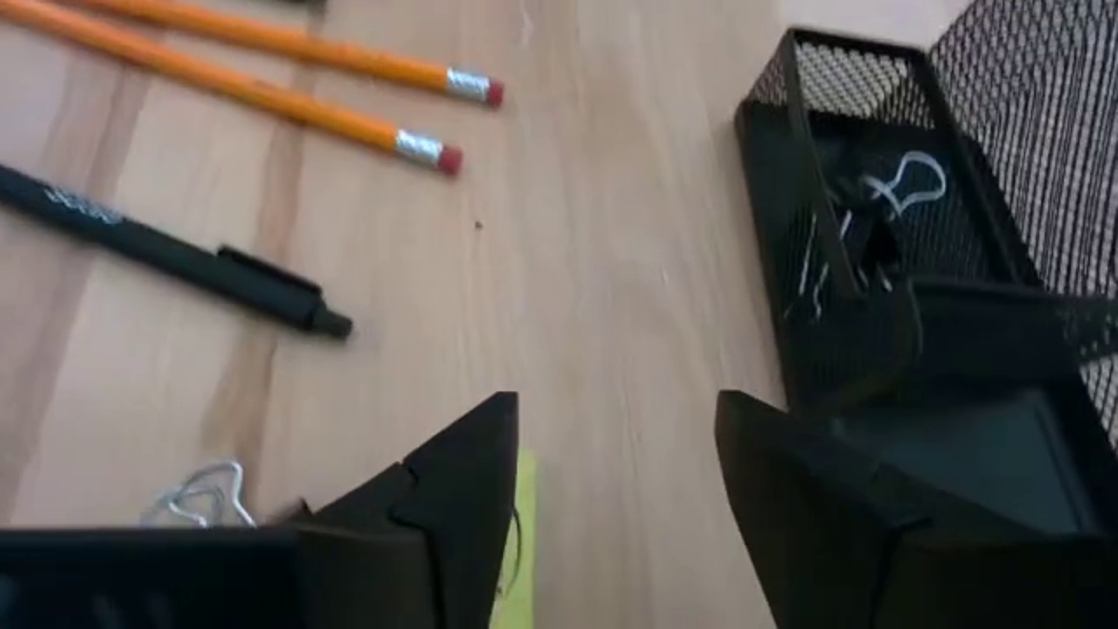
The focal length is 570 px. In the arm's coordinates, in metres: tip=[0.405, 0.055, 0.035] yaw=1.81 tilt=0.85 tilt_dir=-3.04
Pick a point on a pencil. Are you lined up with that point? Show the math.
Pencil: at (95, 34)
Spot straight below the gripper: (574, 466)
Error right in the image ≈ -0.152 m
Error up in the image ≈ 0.121 m
Image right, in the arm's axes = (cos(yaw), sin(yaw)) = (cos(1.81), sin(1.81)) = (-0.237, 0.972)
Image up, in the arm's axes = (-sin(yaw), cos(yaw)) = (-0.972, -0.237)
Move = error right * image right + error up * image up = -0.152 * (-0.237, 0.972) + 0.121 * (-0.972, -0.237) = (-0.082, -0.176) m
Target = tip + move = (0.405, 0.055) + (-0.082, -0.176) = (0.323, -0.121) m
Length of the move = sqrt((-0.082)^2 + (-0.176)^2) = 0.194 m
Lined up (within 0.02 m)? 0.194 >= 0.02, so no
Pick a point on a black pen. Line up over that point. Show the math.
Black pen: at (231, 273)
Spot straight below the gripper: (574, 466)
Error right in the image ≈ -0.092 m
Error up in the image ≈ 0.043 m
Image right, in the arm's axes = (cos(yaw), sin(yaw)) = (cos(1.81), sin(1.81)) = (-0.237, 0.972)
Image up, in the arm's axes = (-sin(yaw), cos(yaw)) = (-0.972, -0.237)
Move = error right * image right + error up * image up = -0.092 * (-0.237, 0.972) + 0.043 * (-0.972, -0.237) = (-0.020, -0.100) m
Target = tip + move = (0.405, 0.055) + (-0.020, -0.100) = (0.385, -0.045) m
Length of the move = sqrt((-0.020)^2 + (-0.100)^2) = 0.102 m
Already lined up (within 0.02 m)? 0.102 >= 0.02, so no
